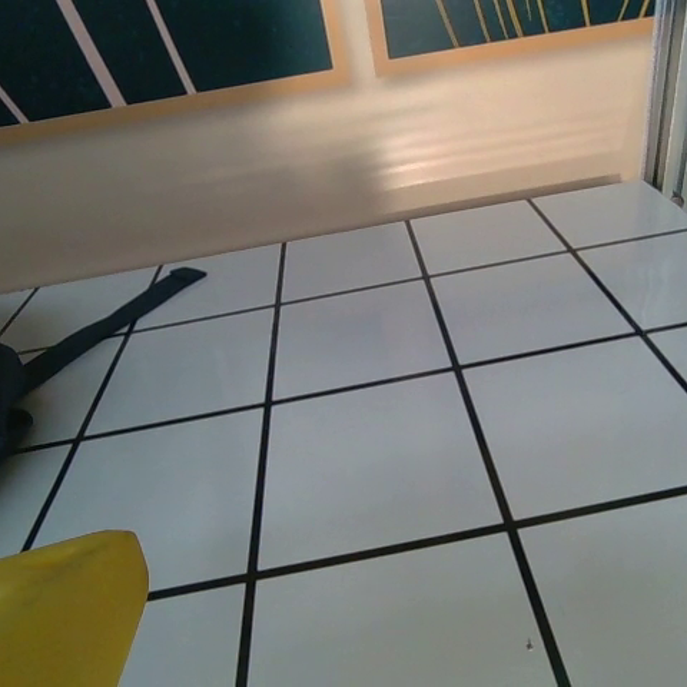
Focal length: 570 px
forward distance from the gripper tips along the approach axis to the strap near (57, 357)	24.7 cm
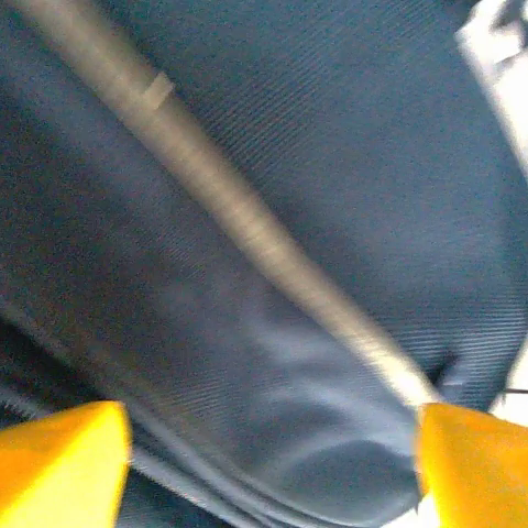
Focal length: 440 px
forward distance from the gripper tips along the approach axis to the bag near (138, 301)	2.5 cm
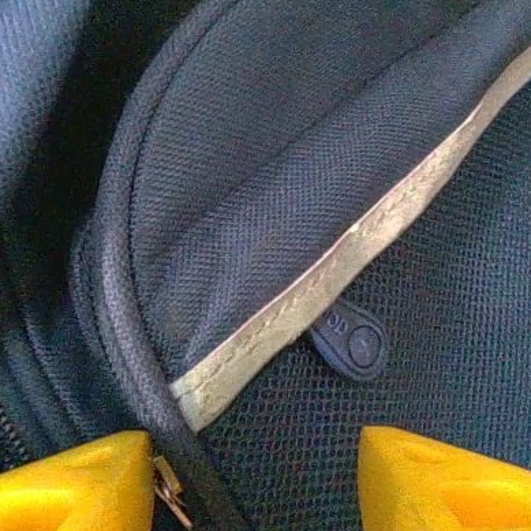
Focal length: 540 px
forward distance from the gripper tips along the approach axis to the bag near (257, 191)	2.5 cm
